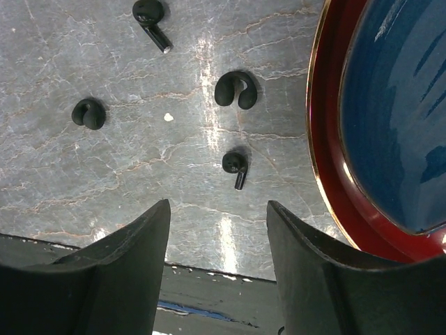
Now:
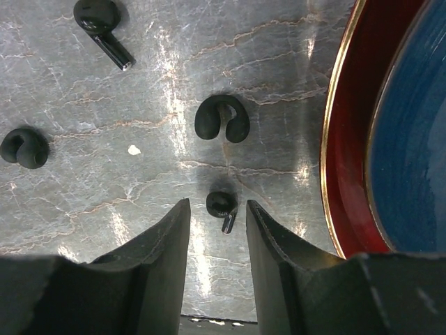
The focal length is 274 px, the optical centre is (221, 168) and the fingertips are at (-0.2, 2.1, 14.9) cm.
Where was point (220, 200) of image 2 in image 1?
[233, 159]
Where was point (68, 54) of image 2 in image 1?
[125, 41]
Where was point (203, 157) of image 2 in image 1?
[222, 123]
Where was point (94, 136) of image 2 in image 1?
[139, 105]
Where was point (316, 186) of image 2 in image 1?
[309, 151]
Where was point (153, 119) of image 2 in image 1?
[184, 92]
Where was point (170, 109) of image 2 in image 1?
[197, 83]
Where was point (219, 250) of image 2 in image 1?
[232, 207]
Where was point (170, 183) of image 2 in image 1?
[195, 145]
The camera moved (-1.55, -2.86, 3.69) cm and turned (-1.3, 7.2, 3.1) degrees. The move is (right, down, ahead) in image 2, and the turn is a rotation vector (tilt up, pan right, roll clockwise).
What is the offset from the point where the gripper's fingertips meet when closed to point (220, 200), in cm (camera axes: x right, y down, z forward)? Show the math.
In image 1: (233, 159)
Lens distortion: small
Corrected for the turn = (233, 159) rotated by (1.3, -7.2, -3.1) degrees = (198, 153)
Parallax in y = 153 − 200 = -47 px
Pixels from centre = 153 − 168 = -15 px
Depth = (focal length × move down − pixels from centre × move ahead) / parallax = (274 × (-2.86) − (-15) × 3.69) / (-47) = (-783.64 − (-55.35)) / (-47) = -728.29 / (-47) = 15.5 cm
Right of the camera = (x − centre x) × depth / focal length = (220 − 221) × 15.5 / 274 = -0.1 cm
Down from the camera = (y − centre y) × depth / focal length = (200 − 168) × 15.5 / 274 = 1.8 cm
From the fingertips = (right, down, depth) − fingertips = (-0.1, 1.8, 15.5) − (-0.2, 2.1, 14.9) = (0.1, -0.3, 0.6) cm
Between the fingers? maybe
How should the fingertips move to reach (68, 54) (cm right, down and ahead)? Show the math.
In image 1: (125, 41)
Lens distortion: small
Corrected for the turn = (125, 41) rotated by (1.3, -7.2, -3.1) degrees = (75, 33)
Parallax in y = 33 − 54 = -21 px
Pixels from centre = 33 − 168 = -135 px
Depth = (focal length × move down − pixels from centre × move ahead) / parallax = (274 × (-2.86) − (-135) × 3.69) / (-21) = (-783.64 − (-498.15)) / (-21) = -285.49 / (-21) = 13.6 cm
Right of the camera = (x − centre x) × depth / focal length = (68 − 221) × 13.6 / 274 = -7.6 cm
Down from the camera = (y − centre y) × depth / focal length = (54 − 168) × 13.6 / 274 = -5.7 cm
From the fingertips = (right, down, depth) − fingertips = (-7.6, -5.7, 13.6) − (-0.2, 2.1, 14.9) = (-7.4, -7.8, -1.3) cm
Between the fingers? no
